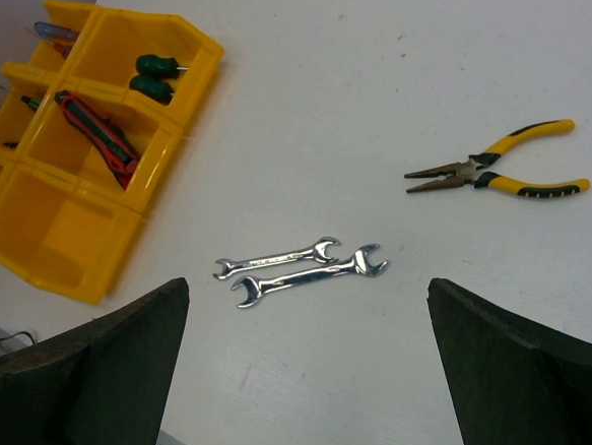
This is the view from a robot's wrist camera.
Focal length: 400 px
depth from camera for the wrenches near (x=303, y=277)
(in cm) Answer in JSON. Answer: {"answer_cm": 42.2}
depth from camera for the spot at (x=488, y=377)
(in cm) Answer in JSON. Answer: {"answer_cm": 9.6}
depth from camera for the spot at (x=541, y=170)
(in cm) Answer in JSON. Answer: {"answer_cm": 37.2}
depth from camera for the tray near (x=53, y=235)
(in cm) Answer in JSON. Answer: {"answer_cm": 56.5}
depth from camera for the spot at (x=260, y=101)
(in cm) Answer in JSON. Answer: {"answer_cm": 51.5}
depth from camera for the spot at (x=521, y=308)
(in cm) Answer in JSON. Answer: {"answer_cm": 34.3}
